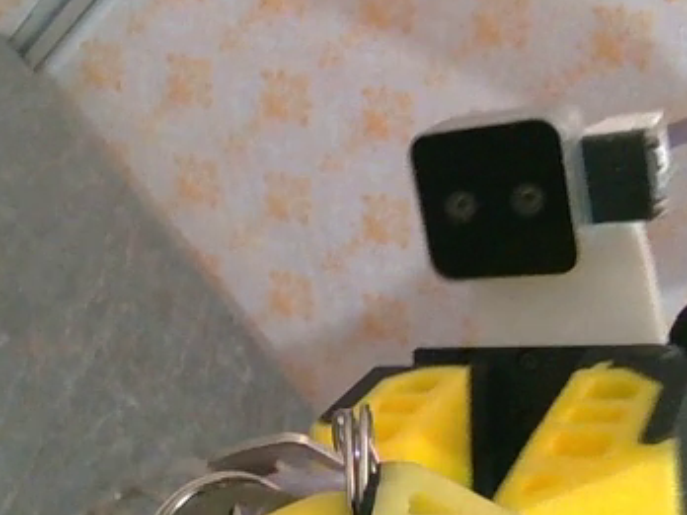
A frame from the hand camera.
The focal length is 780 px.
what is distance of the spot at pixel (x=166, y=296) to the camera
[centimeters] I'd estimate 66.3cm.
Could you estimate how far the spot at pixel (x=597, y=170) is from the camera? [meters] The camera is 0.189m from the spot at pixel (x=597, y=170).
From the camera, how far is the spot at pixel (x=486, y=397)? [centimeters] About 19.4cm from the camera.
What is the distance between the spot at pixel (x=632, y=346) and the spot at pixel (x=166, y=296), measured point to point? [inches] Estimated: 20.7in.
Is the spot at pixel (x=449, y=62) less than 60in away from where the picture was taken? Yes
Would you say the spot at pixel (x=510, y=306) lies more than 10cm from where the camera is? Yes
